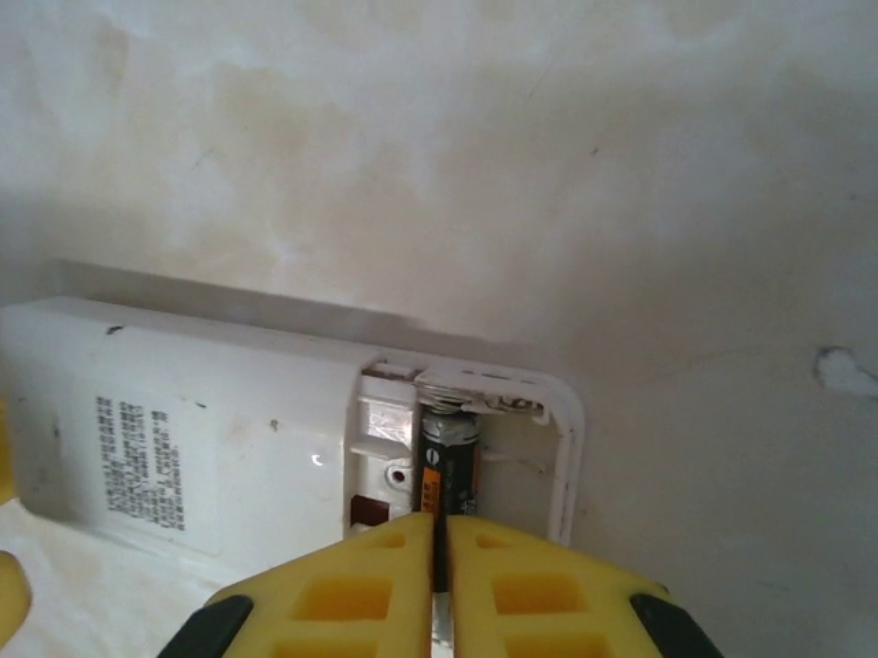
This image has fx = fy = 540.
Tell me whether the remote at 206,425 is left or right of the end effector. Answer: left
Along the approach direction, how far must the gripper still advance to reach the remote at 206,425 (m)? Digits only. Answer: 0.012
